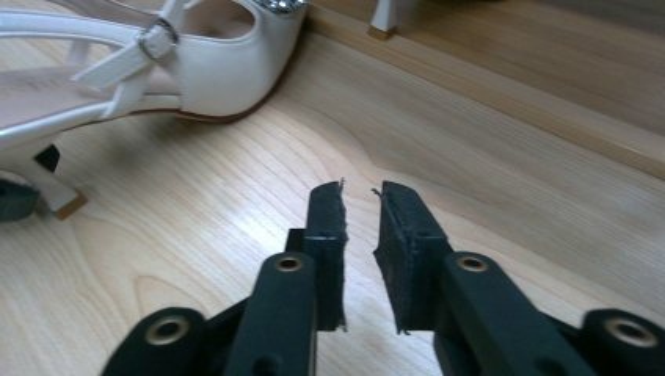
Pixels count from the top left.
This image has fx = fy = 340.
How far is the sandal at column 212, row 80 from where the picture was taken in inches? ~7.3 in.
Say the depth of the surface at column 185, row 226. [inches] ~6.5 in.
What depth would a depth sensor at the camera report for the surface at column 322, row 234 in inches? ~3.0 in.
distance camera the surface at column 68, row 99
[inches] ~6.0 in.
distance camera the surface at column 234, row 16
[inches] ~8.1 in.
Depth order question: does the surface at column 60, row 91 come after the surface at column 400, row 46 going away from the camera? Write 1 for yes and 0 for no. 0
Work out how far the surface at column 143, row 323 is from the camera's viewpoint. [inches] ~2.2 in.
